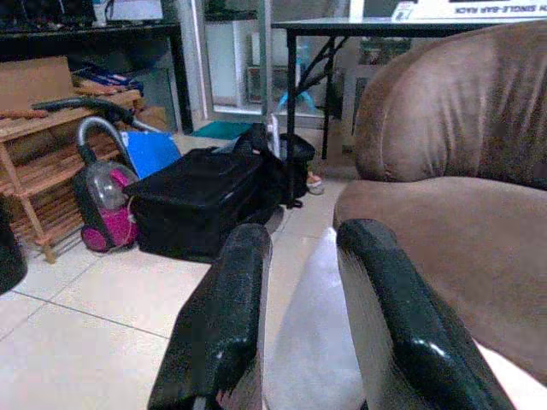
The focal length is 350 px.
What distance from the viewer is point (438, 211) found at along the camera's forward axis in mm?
686

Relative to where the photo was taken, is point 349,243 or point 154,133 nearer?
point 349,243

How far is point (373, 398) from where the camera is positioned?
0.233ft

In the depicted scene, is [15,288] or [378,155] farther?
[15,288]

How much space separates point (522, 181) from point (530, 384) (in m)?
0.56

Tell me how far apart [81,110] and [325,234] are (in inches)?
38.98

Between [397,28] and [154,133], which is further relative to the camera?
[154,133]

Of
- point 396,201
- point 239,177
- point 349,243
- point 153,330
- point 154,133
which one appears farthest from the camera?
point 154,133

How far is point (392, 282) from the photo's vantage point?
6.8 centimetres

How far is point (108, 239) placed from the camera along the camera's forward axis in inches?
46.73

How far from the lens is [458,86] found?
0.82 meters

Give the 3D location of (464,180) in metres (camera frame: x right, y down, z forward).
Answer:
(0.467, -0.062, 0.849)

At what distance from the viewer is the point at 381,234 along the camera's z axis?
0.09m

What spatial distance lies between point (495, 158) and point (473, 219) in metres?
0.29

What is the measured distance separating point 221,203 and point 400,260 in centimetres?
102.2

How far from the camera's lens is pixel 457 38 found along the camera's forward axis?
0.85 m

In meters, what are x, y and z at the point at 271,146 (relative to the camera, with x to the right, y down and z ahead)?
(-0.016, -0.249, 1.462)

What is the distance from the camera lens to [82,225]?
4.214 feet

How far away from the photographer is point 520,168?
824 mm

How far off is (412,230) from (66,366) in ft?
2.85

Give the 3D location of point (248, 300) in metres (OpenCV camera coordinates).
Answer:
(-0.005, 0.018, 0.064)

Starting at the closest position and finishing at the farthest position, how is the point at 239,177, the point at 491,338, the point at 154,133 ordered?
the point at 491,338
the point at 239,177
the point at 154,133

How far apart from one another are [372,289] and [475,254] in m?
0.60
